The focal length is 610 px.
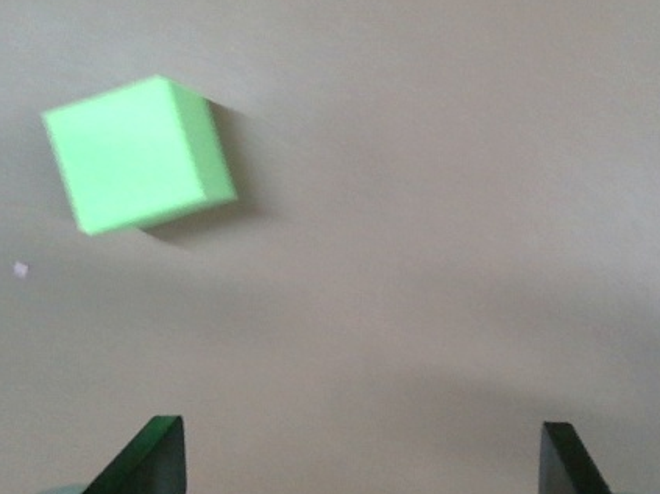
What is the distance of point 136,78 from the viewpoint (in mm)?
357

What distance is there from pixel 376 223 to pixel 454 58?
0.345 ft

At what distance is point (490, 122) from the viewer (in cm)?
33.8

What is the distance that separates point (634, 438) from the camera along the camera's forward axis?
0.34 m

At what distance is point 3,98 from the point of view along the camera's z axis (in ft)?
1.20

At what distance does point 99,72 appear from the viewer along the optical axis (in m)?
0.36

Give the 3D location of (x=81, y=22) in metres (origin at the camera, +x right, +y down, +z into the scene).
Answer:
(-0.141, -0.129, 0.358)

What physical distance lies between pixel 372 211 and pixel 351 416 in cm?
12.2

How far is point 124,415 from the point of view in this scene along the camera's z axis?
0.37 metres

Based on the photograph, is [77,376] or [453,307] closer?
[453,307]

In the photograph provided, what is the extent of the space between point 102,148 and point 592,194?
26.3cm

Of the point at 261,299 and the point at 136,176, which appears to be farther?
the point at 261,299

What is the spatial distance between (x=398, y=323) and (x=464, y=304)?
0.130 feet

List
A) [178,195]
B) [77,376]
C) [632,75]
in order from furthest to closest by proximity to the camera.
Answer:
[77,376]
[632,75]
[178,195]

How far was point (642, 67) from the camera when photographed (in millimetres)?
327

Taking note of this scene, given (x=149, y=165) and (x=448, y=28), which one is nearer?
(x=149, y=165)

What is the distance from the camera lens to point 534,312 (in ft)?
1.13

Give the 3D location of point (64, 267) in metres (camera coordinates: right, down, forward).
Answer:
(-0.153, 0.011, 0.370)

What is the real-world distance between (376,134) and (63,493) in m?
0.28

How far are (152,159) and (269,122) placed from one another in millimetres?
79

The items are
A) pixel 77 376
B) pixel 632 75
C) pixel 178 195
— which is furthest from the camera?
pixel 77 376

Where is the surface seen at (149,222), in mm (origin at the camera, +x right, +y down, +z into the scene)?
(-96, -14, 339)

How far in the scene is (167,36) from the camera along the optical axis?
0.35 m
